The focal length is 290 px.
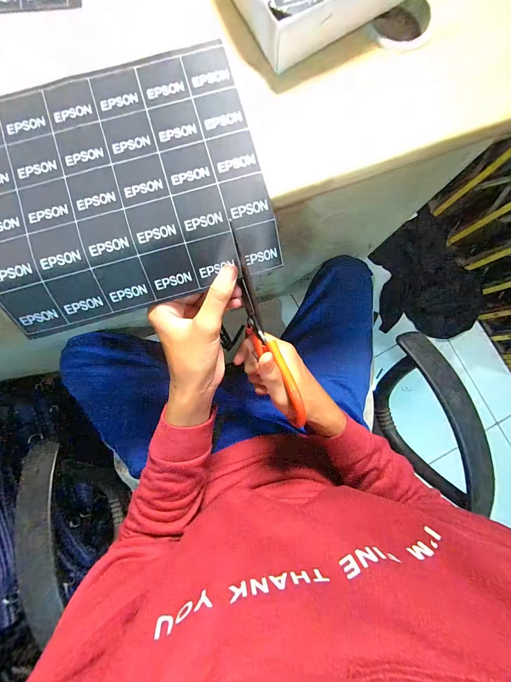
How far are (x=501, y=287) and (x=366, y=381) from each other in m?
0.74

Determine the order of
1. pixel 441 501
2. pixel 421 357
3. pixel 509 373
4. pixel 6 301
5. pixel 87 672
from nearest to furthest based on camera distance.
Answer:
1. pixel 87 672
2. pixel 6 301
3. pixel 441 501
4. pixel 421 357
5. pixel 509 373

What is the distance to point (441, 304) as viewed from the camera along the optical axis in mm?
943

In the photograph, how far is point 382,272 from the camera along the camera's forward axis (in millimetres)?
972

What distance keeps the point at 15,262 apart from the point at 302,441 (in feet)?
1.26

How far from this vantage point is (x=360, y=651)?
0.15 metres

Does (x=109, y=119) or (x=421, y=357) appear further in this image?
(x=421, y=357)

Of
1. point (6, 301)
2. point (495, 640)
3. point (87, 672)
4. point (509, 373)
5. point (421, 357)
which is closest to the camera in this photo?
point (495, 640)

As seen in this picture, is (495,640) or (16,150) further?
(16,150)

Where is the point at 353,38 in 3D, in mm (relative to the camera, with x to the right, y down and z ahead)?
(85, -263, 249)

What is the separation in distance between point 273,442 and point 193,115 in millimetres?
389

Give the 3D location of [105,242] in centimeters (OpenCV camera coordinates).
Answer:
(-12.3, -8.1, 23.5)

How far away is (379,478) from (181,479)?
222 mm

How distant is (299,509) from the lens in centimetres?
28.5

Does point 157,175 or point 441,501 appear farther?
point 441,501

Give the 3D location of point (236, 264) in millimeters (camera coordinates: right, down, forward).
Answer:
(-17, -68, 256)

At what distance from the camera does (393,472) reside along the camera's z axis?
333 mm

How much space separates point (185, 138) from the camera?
243mm

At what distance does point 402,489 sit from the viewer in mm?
333

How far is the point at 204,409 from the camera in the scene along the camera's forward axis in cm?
28.3

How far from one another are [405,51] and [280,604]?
17.62 inches

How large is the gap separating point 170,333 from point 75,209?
0.13 m

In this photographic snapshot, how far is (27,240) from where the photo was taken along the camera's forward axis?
23.3 cm
